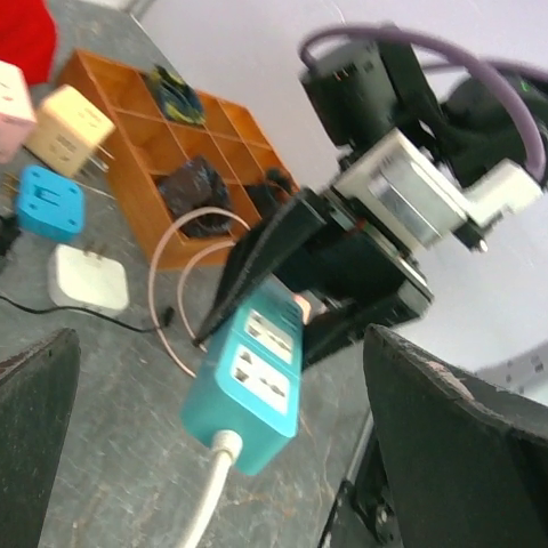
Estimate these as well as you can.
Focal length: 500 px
If the robot was trying to centre the blue plug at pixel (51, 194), did its aim overshoot to the left? Return JSON.
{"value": "no"}

Suppose the image is cut down the middle and the two halves trade places. Would the blue plug then sit in the right-hand half? Return JSON.
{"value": "yes"}

